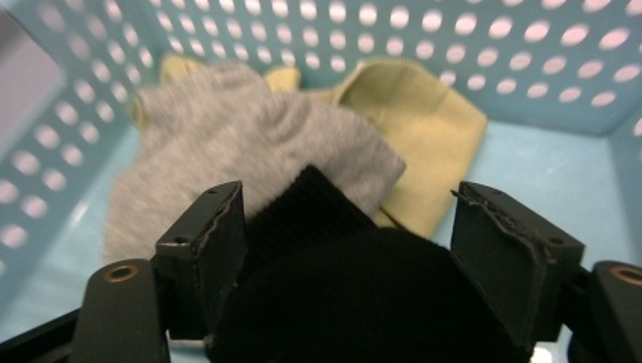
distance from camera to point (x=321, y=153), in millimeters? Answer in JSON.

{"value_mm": 131}

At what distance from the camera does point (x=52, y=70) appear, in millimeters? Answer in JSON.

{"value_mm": 153}

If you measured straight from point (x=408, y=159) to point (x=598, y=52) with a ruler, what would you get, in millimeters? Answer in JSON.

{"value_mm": 93}

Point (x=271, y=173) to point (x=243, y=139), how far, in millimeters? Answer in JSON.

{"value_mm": 21}

